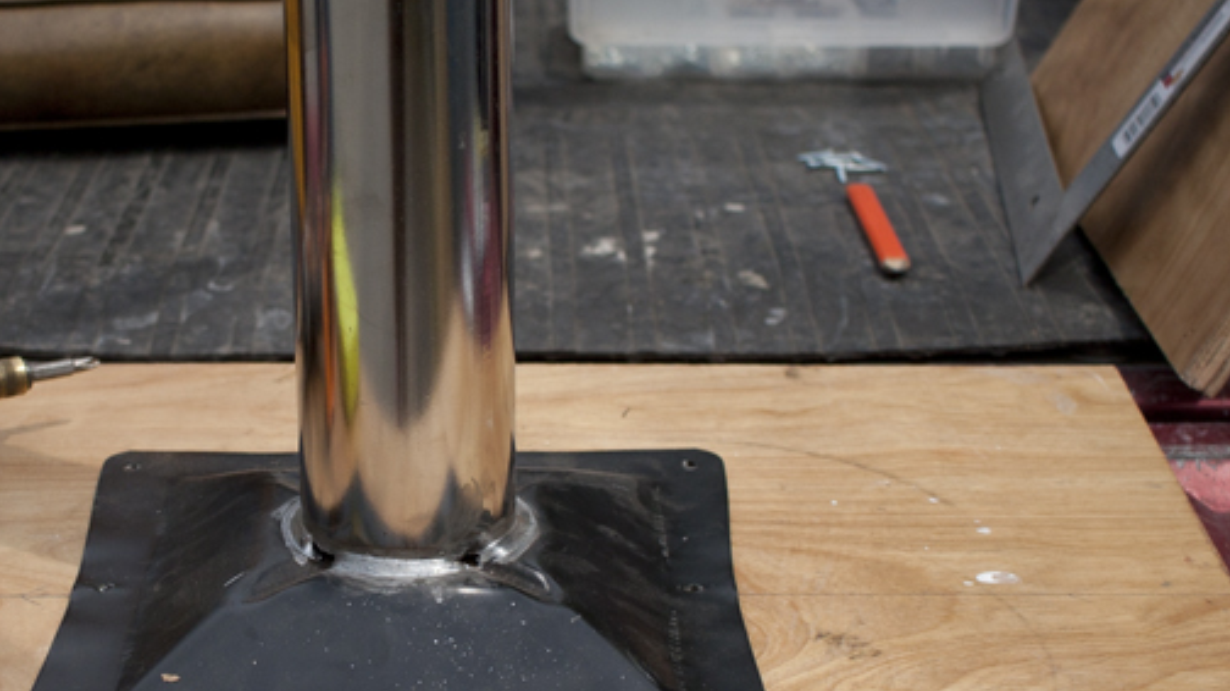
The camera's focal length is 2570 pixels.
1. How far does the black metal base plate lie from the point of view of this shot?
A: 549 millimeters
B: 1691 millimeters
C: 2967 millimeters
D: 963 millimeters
D
